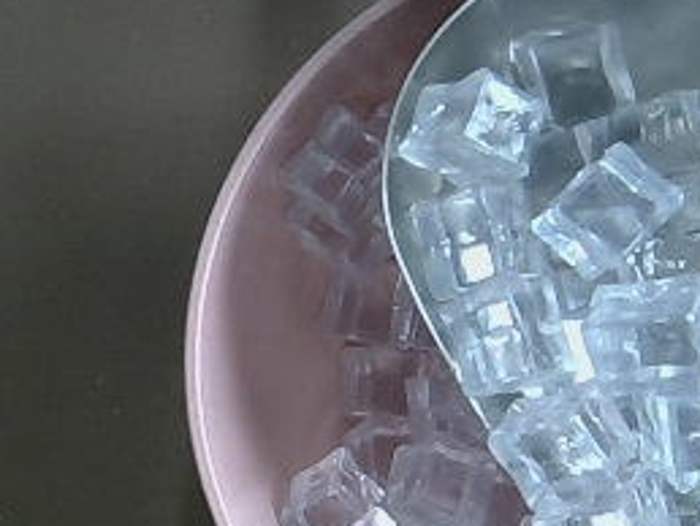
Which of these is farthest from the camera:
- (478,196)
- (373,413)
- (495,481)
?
(373,413)

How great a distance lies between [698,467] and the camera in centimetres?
29.4

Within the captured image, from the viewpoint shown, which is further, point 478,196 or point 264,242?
point 264,242

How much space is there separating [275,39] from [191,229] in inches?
2.53

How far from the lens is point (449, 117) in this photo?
0.975 feet

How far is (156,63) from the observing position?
392 mm

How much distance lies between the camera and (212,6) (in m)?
0.395

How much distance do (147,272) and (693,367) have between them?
0.167 meters

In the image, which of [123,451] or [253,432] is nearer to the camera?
[253,432]

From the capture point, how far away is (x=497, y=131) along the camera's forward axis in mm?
298

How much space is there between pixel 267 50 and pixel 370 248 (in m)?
0.092

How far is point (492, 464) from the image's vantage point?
319 millimetres

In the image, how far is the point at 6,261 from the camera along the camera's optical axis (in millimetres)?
381

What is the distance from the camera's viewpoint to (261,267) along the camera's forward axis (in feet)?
1.086

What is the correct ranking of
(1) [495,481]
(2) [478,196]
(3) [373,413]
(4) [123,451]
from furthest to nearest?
(4) [123,451], (3) [373,413], (1) [495,481], (2) [478,196]

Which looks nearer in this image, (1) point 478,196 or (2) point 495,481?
(1) point 478,196

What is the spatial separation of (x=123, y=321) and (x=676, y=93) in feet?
0.564

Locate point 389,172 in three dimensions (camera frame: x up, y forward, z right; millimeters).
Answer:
(20, 291, 9)

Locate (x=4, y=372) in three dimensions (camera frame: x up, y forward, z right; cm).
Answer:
(-3.4, 37.7, -10.6)

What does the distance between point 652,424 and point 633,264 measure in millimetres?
37

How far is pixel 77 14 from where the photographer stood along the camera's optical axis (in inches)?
15.44

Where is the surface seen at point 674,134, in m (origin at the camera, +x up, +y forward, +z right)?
(0.029, 0.303, 0.073)

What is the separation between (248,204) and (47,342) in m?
0.109
